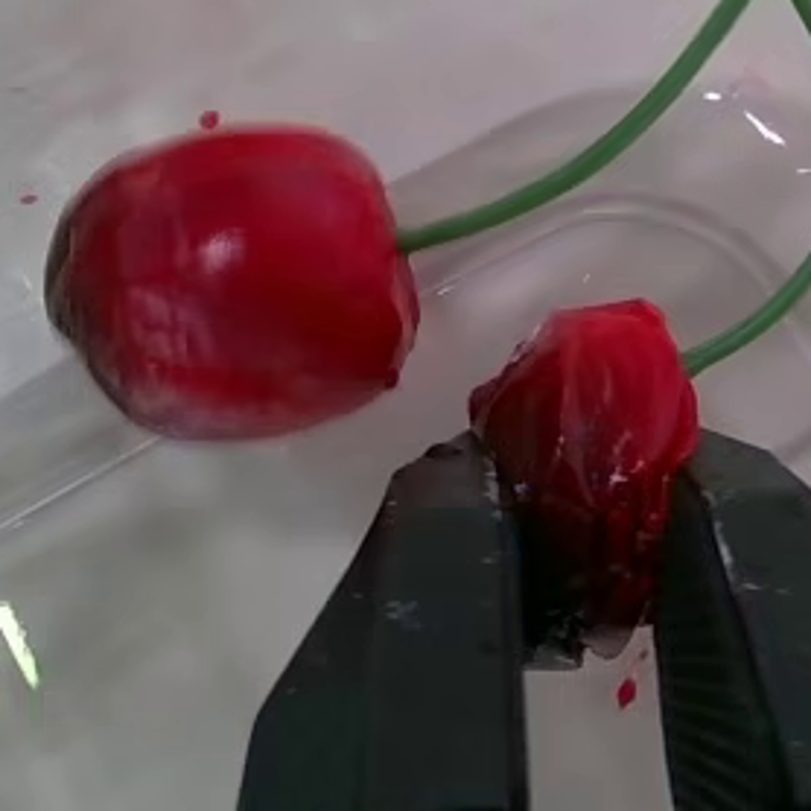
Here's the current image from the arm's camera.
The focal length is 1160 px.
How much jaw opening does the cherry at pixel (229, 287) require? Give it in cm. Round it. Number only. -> 3
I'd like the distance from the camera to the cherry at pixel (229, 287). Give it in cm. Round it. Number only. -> 9
